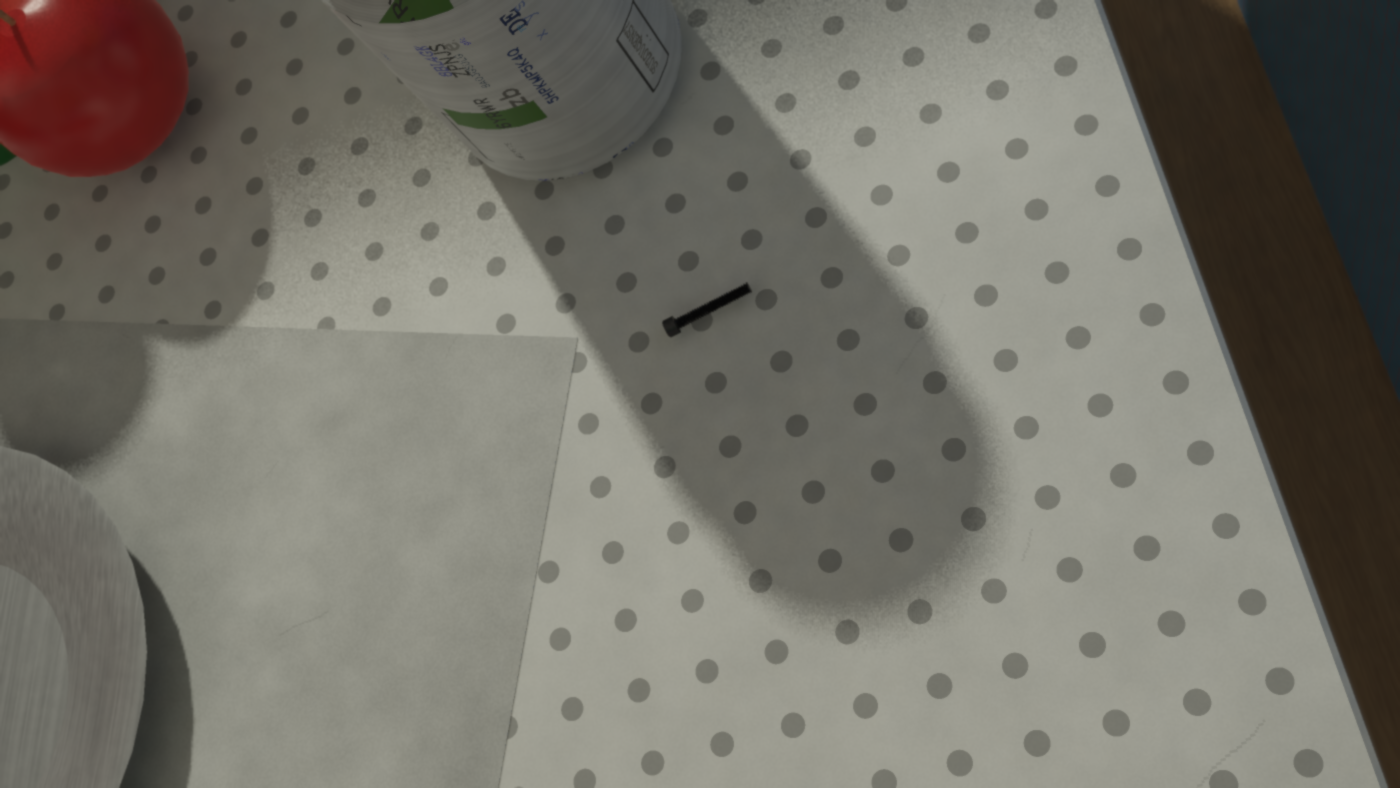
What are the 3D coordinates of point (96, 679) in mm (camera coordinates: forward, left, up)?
(532, 202, -95)

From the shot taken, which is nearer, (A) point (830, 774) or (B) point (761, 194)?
(A) point (830, 774)

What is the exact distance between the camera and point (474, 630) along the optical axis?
50.6 cm

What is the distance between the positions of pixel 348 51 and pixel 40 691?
0.835 ft

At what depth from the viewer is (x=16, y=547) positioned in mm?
565

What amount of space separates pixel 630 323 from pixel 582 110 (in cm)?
7.0

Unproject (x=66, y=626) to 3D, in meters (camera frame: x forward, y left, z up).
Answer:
(0.550, 0.219, -0.080)

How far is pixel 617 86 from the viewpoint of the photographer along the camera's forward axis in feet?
1.678

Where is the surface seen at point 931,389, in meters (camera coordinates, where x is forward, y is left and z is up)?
(0.483, -0.070, 0.001)

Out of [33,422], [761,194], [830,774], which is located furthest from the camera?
[33,422]

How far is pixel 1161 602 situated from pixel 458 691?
0.707ft

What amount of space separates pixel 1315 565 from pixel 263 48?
0.876 meters

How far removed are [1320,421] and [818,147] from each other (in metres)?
0.813

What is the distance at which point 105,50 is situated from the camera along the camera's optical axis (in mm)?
557

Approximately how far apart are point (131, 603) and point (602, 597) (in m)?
0.164

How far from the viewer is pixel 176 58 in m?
0.583

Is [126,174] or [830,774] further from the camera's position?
[126,174]

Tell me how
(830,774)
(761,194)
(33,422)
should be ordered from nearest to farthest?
1. (830,774)
2. (761,194)
3. (33,422)

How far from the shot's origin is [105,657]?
1.748 ft

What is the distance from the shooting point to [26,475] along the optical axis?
56.4cm

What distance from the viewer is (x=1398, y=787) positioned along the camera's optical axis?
111.0cm

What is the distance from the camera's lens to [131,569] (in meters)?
0.536
